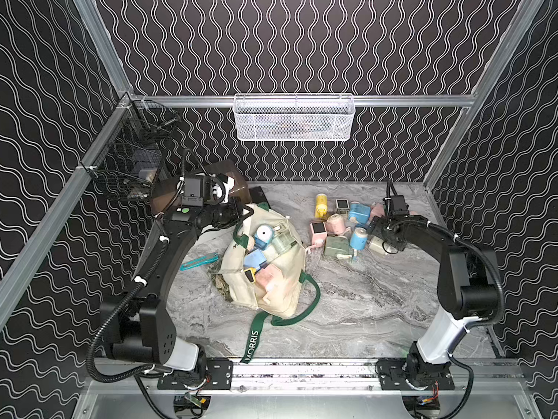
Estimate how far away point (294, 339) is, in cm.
82.2
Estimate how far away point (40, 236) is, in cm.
58.3
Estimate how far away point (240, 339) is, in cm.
82.1
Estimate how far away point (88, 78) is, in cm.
76.6
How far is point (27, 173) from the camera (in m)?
0.574
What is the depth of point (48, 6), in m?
0.635
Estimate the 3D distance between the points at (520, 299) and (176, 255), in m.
0.924
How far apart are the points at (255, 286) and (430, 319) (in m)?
0.561
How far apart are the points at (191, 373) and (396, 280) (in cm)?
69.1
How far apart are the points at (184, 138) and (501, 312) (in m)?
1.101
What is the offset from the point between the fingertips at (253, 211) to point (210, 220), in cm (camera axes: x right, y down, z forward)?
-9.2, 2.1, -13.3
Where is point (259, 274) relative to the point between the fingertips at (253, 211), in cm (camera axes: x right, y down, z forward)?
1.1, 20.8, 8.4
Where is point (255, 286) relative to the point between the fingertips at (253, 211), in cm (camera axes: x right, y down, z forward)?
-0.1, 24.6, 8.0
